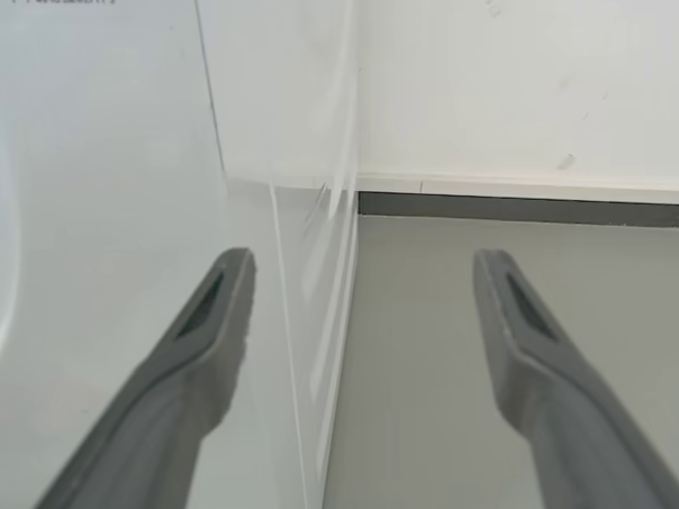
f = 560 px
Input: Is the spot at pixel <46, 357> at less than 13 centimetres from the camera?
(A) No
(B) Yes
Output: (A) No
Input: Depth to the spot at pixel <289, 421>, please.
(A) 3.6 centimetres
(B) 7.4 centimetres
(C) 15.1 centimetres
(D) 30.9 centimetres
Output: (D) 30.9 centimetres
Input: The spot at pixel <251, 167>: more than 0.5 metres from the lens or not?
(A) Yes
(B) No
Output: (B) No
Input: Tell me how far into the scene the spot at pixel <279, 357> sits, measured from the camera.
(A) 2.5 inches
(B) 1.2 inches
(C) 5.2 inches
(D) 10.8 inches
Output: (D) 10.8 inches
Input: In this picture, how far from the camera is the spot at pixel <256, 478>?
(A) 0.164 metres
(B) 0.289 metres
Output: (B) 0.289 metres
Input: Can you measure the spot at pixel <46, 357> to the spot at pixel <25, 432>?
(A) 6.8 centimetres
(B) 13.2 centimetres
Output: (A) 6.8 centimetres
